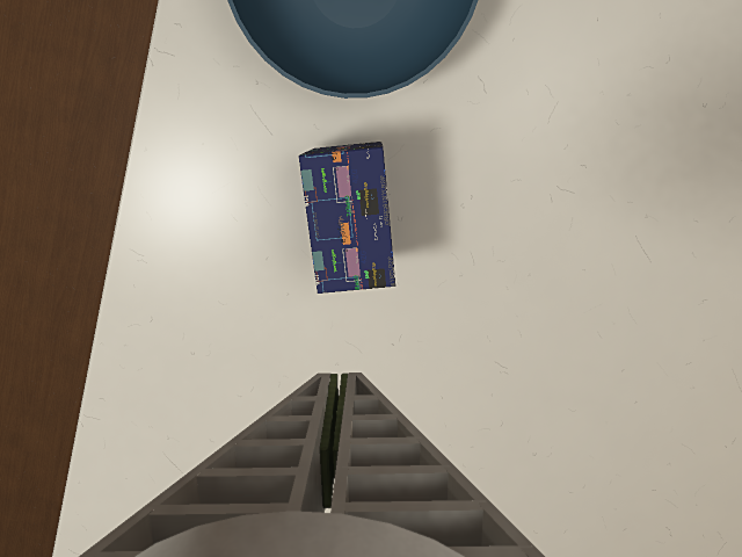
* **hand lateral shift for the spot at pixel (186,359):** 16cm left.
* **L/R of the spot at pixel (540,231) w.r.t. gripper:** Right.
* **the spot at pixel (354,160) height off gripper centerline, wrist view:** 5cm up.
